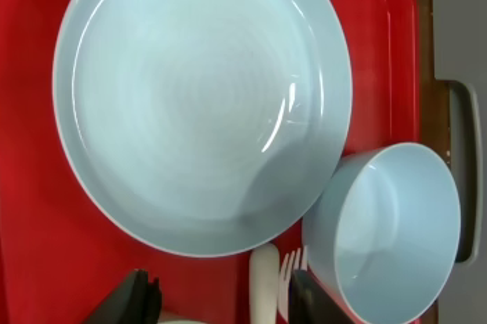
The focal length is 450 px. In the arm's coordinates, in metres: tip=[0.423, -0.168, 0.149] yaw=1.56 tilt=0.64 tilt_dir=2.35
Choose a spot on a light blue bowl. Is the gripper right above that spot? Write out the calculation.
Light blue bowl: at (381, 223)
Going straight down, the gripper lands at: (87, 197)
Gap right in the image ≈ 0.218 m
Gap up in the image ≈ -0.036 m
Image right, in the arm's axes = (cos(yaw), sin(yaw)) = (cos(1.56), sin(1.56)) = (0.011, 1.000)
Image up, in the arm's axes = (-sin(yaw), cos(yaw)) = (-1.000, 0.011)
Move = gap right × image right + gap up × image up = 0.218 × (0.011, 1.000) + (-0.036) × (-1.000, 0.011) = (0.038, 0.218) m
Goal = tip + move = (0.423, -0.168) + (0.038, 0.218) = (0.461, 0.050) m
Distance to move = √(0.038² + 0.218²) = 0.221 m
Lined up (within 0.02 m)? 0.221 ≥ 0.02, so no
